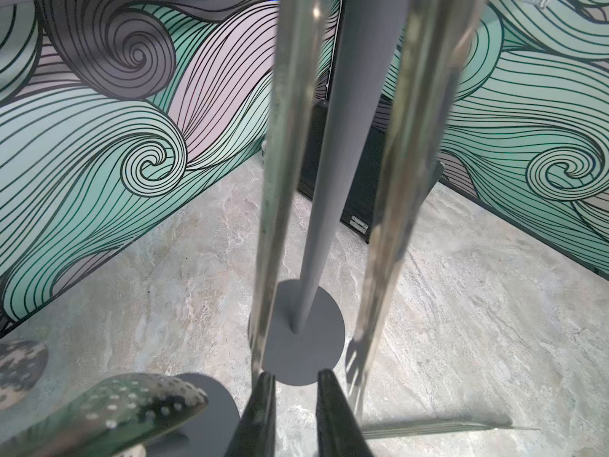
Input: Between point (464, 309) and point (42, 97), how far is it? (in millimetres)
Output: 615 millimetres
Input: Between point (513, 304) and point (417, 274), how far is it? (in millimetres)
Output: 154 millimetres
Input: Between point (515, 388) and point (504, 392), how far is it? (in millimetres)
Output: 18 millimetres
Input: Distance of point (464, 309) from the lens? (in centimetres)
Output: 41.5 centimetres
